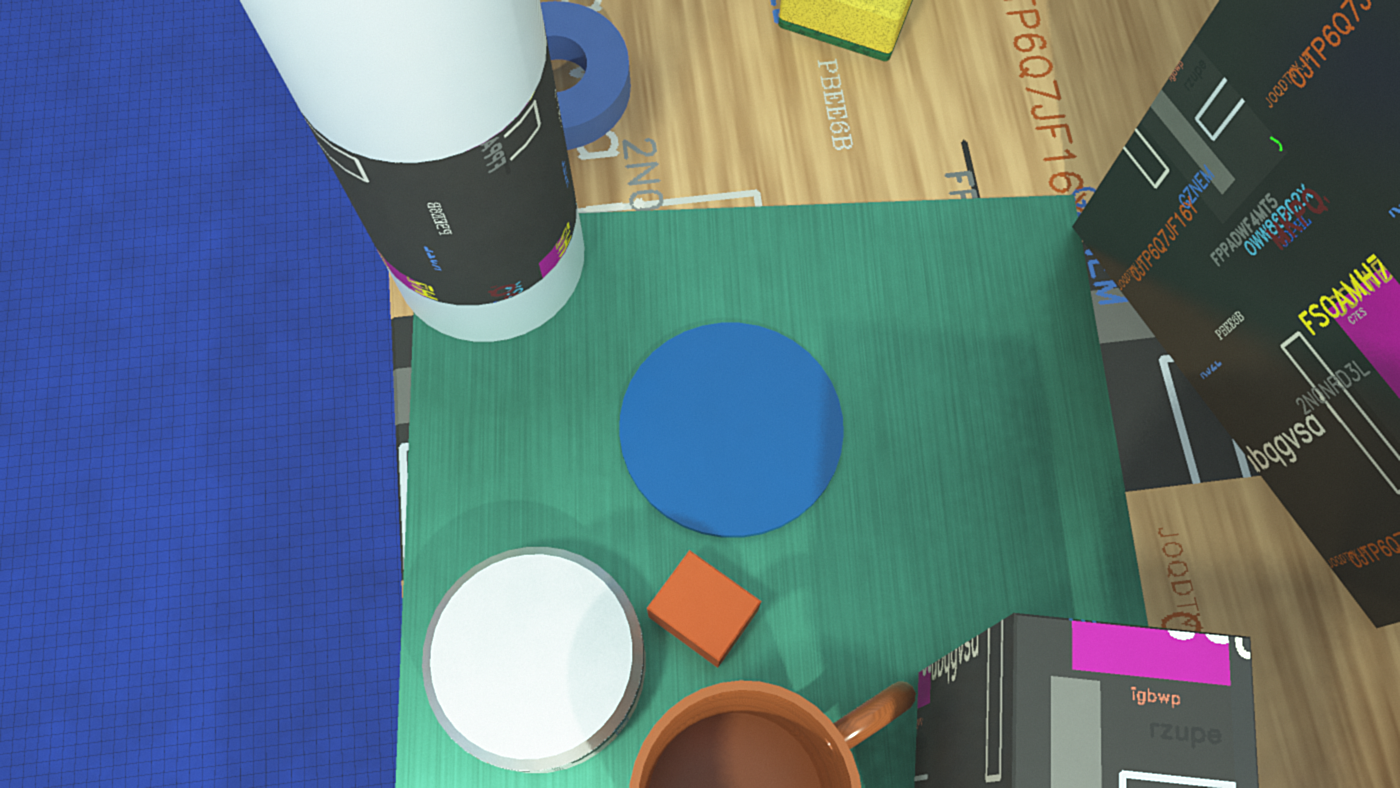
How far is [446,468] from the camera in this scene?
51.2 centimetres

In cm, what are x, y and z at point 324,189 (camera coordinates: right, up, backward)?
(-48.6, 26.5, -153.0)

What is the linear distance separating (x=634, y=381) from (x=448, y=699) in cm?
15.7

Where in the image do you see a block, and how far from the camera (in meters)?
(703, 608), 0.469 meters

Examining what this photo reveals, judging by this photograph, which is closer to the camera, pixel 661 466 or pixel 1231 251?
pixel 1231 251

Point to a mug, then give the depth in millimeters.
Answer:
(760, 739), 472 millimeters

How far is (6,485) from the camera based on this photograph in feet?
4.572

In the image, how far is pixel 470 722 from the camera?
0.443m

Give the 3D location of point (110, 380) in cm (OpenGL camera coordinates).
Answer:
(-71.8, 1.6, -143.9)

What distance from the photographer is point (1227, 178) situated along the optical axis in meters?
0.440

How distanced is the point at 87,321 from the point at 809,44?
1.199m

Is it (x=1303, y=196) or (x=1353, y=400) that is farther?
(x=1353, y=400)

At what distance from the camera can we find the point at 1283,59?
1.270 ft

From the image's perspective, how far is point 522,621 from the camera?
17.94 inches

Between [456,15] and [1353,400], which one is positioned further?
[1353,400]

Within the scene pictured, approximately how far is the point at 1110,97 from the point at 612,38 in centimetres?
24.5

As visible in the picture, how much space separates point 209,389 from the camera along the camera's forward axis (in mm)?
1436

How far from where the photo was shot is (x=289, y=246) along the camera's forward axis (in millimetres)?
1502

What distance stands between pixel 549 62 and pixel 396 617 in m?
1.047
